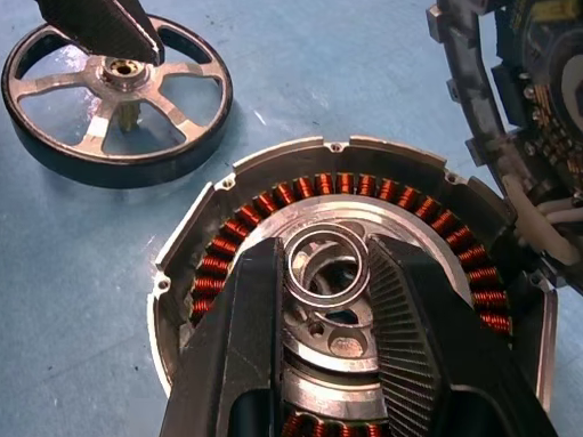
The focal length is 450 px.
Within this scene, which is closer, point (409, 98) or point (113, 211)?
point (113, 211)

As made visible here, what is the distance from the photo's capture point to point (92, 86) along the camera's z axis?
161mm

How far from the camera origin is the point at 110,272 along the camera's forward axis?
150 millimetres

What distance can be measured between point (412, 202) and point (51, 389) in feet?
0.385

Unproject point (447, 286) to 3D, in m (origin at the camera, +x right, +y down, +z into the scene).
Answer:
(0.027, 0.012, 0.078)

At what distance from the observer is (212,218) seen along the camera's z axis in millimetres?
128

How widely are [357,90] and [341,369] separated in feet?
0.458

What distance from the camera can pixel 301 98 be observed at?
202 mm

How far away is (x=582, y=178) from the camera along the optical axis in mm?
87

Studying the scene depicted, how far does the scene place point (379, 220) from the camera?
12.6 cm

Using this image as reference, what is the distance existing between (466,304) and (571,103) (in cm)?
4.2

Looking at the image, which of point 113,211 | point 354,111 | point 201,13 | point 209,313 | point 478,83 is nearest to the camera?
point 209,313

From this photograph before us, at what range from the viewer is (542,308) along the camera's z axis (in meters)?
0.107

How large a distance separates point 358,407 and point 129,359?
72 mm

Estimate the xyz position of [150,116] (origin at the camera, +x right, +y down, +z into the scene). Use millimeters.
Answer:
(-62, -45, 194)

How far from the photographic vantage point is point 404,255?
0.088 metres

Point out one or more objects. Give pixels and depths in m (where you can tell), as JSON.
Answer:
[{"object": "small loose metal ring", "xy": [326, 266]}, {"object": "spoked rotor", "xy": [118, 104], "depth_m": 0.161}]

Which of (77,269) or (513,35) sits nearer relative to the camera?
(513,35)
